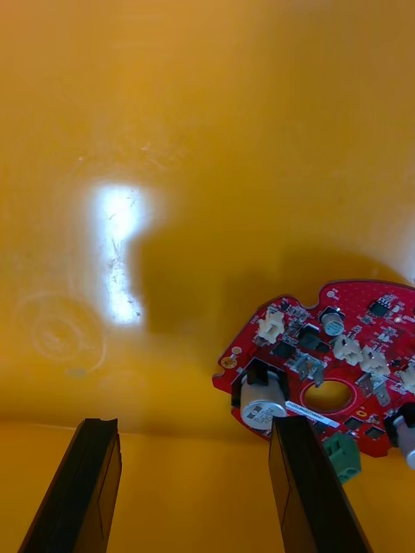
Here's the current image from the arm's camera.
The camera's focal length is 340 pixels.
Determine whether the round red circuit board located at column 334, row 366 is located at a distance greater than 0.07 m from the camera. yes
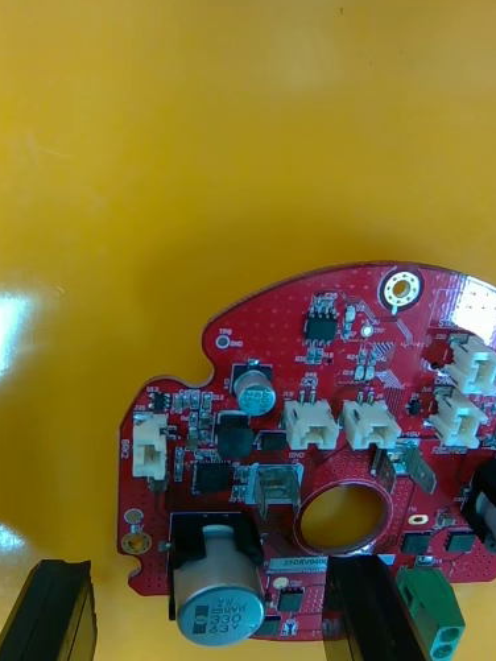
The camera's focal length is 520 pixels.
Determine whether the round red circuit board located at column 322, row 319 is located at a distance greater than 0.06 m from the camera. yes
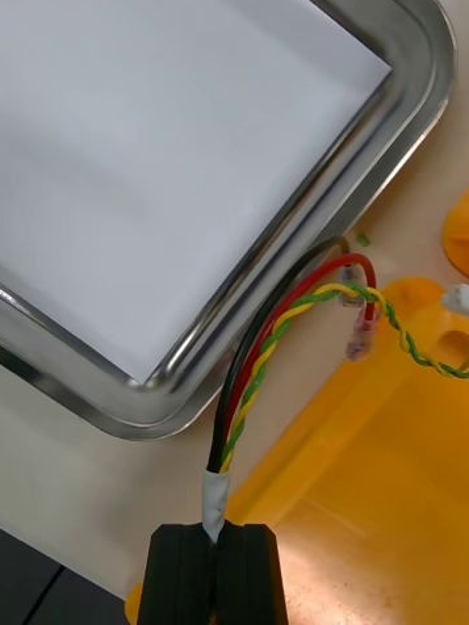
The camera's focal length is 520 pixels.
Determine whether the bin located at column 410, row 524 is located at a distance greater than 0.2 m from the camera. yes
